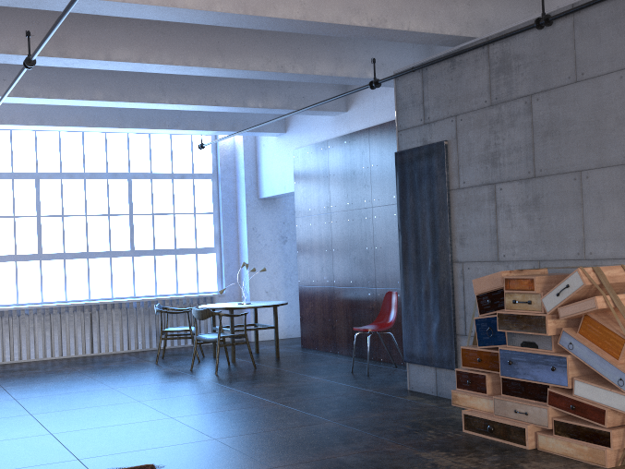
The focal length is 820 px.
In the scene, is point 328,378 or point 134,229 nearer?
point 328,378

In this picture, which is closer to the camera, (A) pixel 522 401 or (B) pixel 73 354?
(A) pixel 522 401

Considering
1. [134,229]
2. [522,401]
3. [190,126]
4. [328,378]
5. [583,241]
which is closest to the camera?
[522,401]

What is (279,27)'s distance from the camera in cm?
716

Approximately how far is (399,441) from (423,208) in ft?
8.98

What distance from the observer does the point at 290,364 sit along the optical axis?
36.2 ft

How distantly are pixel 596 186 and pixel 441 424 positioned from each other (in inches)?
90.7

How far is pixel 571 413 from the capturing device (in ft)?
18.4

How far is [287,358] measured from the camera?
459 inches

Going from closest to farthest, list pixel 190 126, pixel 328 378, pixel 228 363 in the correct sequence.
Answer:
pixel 328 378 → pixel 228 363 → pixel 190 126

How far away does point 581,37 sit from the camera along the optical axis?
6439mm

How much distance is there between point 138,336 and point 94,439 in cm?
676

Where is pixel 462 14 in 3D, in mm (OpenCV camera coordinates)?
(1416, -2078, 7800)

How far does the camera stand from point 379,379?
9369mm

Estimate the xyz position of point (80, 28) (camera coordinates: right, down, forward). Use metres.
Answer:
(-2.26, -2.01, 7.91)

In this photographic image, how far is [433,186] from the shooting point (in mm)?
8088

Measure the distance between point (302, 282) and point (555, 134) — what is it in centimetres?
675

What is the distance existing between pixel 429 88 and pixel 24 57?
3.94 meters

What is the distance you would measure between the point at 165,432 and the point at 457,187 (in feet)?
11.5

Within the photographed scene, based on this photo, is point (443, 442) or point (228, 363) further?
point (228, 363)

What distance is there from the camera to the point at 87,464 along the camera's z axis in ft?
19.4

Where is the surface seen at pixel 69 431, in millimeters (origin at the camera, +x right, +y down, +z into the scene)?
(-2145, 1743, 7140)

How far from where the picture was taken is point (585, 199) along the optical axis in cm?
644
